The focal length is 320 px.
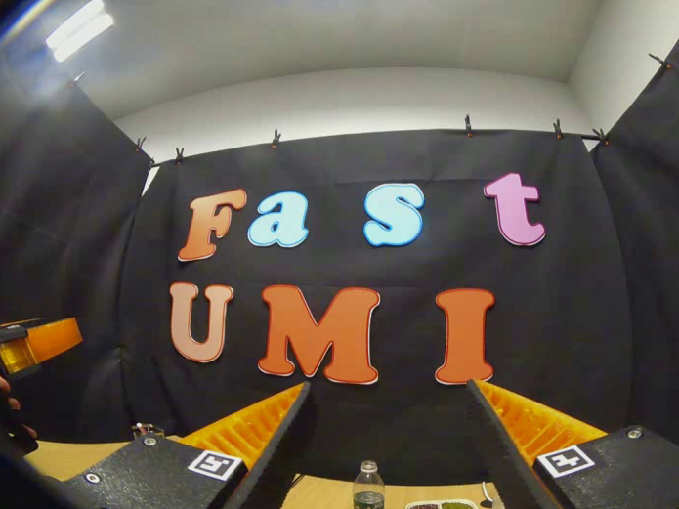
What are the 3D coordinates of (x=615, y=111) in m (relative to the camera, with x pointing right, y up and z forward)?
(1.291, 0.793, 0.890)

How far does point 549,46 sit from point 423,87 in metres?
0.840

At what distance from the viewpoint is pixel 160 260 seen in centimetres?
94.3

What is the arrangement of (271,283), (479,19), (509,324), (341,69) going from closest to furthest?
(509,324)
(271,283)
(479,19)
(341,69)

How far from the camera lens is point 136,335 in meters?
0.880

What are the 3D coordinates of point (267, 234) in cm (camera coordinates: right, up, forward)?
(-19.4, 5.8, 81.4)

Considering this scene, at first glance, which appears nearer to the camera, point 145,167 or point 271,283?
point 271,283

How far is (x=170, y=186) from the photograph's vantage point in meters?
1.016

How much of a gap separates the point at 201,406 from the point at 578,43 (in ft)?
8.258

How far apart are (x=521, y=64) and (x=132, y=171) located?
2093mm

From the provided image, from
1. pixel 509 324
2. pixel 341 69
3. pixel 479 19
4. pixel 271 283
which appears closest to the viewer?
pixel 509 324

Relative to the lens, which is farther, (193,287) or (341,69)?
(341,69)

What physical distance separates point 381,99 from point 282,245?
119.1cm

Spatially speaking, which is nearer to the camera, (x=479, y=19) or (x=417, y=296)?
(x=417, y=296)

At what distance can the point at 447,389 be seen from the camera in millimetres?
587

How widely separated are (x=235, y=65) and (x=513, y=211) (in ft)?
6.327

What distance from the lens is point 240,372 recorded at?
739mm

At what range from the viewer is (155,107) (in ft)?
6.112

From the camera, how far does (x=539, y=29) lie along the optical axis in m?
0.971

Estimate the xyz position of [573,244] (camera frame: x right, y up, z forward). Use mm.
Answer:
(547, 24, 583)

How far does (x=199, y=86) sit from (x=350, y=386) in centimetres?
228.2

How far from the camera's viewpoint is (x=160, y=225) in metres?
0.972

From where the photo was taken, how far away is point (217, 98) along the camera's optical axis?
5.665 ft
